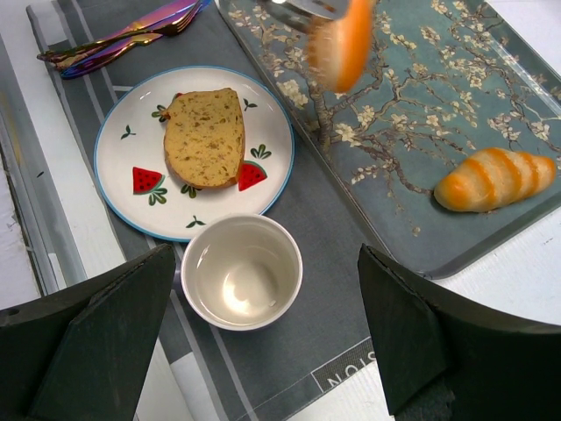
larger camera distance the spot at pixel <525, 189> or the spot at pixel <282, 243> = The spot at pixel <525, 189>
depth gap the spot at pixel <316, 170> vs the spot at pixel <379, 312> = 0.24 meters
measured depth of the spot at pixel <108, 186> = 0.34 meters
